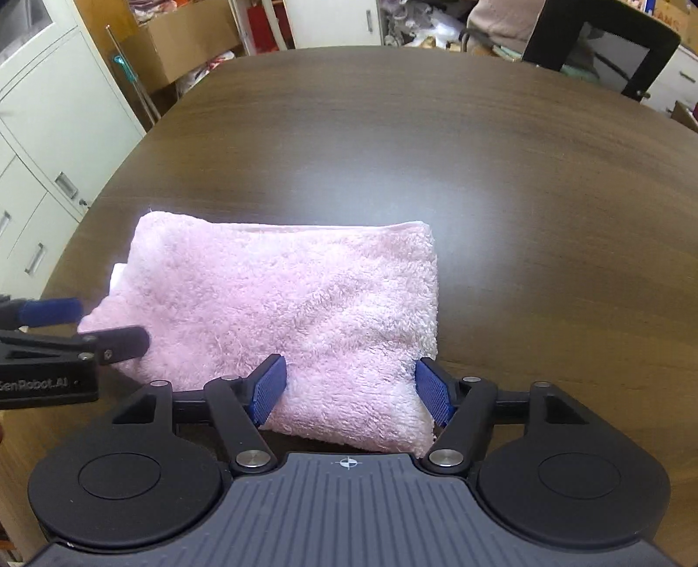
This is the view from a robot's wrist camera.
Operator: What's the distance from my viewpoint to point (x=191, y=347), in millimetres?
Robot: 165 millimetres
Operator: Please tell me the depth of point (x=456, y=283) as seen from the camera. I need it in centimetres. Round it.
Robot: 20 centimetres
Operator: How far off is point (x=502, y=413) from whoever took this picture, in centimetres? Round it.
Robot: 9 centimetres
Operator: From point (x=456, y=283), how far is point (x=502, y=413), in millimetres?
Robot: 120 millimetres
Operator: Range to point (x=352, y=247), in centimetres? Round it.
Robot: 18 centimetres
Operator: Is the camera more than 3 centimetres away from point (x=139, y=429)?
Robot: yes
